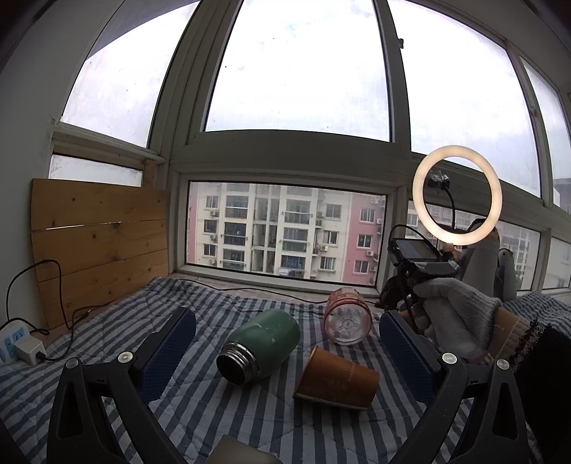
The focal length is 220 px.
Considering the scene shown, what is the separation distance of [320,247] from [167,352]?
0.61m

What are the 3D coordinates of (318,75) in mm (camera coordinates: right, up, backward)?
(102, 505, -584)

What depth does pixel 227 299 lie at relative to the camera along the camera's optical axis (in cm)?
48.5

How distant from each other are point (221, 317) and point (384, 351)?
312 mm

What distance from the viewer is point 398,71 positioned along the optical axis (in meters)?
0.53

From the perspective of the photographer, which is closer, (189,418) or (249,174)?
(189,418)

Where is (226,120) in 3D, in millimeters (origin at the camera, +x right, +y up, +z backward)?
(-186, 357, -632)

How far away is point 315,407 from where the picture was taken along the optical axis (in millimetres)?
199

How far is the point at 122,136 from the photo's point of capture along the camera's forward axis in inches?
17.95

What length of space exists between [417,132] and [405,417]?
746 mm

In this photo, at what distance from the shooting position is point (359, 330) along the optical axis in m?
0.34

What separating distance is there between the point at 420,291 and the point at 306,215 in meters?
0.44

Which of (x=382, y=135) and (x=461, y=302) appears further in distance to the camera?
(x=382, y=135)

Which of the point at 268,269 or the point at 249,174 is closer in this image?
the point at 249,174

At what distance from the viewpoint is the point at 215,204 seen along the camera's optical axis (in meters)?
0.69

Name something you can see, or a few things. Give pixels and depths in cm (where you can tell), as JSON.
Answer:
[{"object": "window", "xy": [287, 232]}, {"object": "striped quilt", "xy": [105, 344]}, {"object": "brown paper cup", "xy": [337, 377], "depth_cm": 19.2}, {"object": "green flask", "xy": [260, 346], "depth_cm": 23.9}, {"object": "glowing ring light", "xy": [457, 195]}]

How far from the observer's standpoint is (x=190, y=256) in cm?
72.1

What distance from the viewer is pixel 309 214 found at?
2.164 ft
